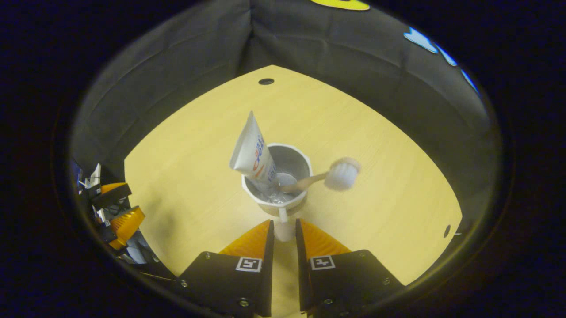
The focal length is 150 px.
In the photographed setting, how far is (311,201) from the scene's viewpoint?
0.782 feet

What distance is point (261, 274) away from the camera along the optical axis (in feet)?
0.199

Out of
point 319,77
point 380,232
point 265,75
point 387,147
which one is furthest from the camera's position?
point 319,77

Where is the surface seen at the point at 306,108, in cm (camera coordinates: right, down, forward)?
(6.9, -18.0, 32.2)

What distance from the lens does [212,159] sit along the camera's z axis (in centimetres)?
27.4

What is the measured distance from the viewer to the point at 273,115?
0.313 metres

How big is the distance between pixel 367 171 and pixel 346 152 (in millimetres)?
62

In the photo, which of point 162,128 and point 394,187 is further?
point 162,128

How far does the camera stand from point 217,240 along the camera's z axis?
21.0 cm

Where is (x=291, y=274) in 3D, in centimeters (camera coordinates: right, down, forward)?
(2.1, 19.4, 18.6)

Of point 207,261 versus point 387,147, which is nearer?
point 207,261

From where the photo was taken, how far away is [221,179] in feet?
0.842

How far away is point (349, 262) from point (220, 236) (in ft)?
0.707

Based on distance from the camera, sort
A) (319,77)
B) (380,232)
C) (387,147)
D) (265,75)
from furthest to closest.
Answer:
(319,77) → (265,75) → (387,147) → (380,232)

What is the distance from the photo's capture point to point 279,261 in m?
0.197

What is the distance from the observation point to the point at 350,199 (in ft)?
0.774

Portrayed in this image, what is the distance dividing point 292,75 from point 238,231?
54.4cm

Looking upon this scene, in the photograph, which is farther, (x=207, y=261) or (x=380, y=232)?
(x=380, y=232)

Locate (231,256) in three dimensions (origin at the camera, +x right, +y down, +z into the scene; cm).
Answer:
(-3.0, 6.1, 7.5)

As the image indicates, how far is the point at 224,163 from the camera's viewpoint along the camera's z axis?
0.883ft

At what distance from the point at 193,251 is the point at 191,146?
0.840 ft

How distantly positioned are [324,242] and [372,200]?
194mm

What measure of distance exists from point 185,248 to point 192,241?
0.102 ft
